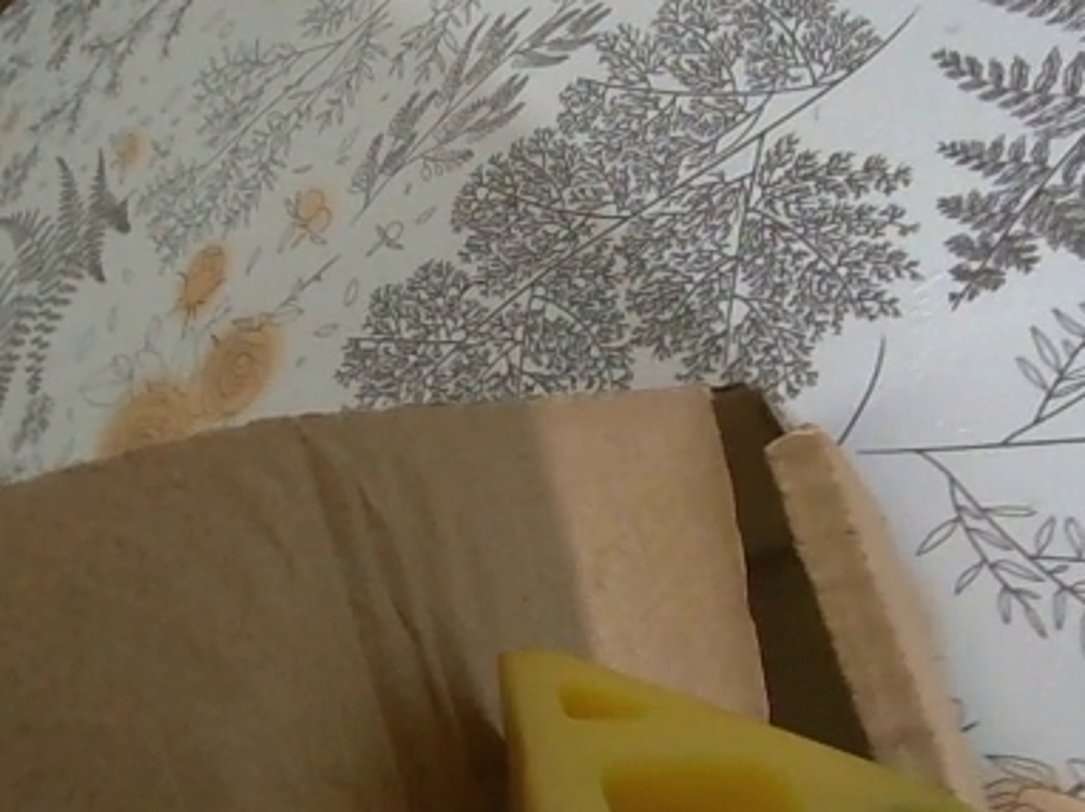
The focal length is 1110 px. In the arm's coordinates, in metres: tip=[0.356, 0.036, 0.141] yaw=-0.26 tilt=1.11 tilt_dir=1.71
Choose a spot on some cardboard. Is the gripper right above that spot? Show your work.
Cardboard: pixel (154, 708)
Where the gripper would land: (420, 711)
Gap right in the image ≈ 0.001 m
Gap up in the image ≈ -0.003 m
Image right, in the arm's axes = (cos(yaw), sin(yaw)) = (cos(-0.26), sin(-0.26)) = (0.966, -0.257)
Image up, in the arm's axes = (-sin(yaw), cos(yaw)) = (0.257, 0.966)
Move = gap right × image right + gap up × image up = 0.001 × (0.966, -0.257) + (-0.003) × (0.257, 0.966) = (0.000, -0.003) m
New position = tip + move = (0.356, 0.036) + (0.000, -0.003) = (0.356, 0.033) m
Distance to move = √(0.000² + (-0.003)²) = 0.003 m
Lined up (within 0.02 m)? 0.003 < 0.02, so yes
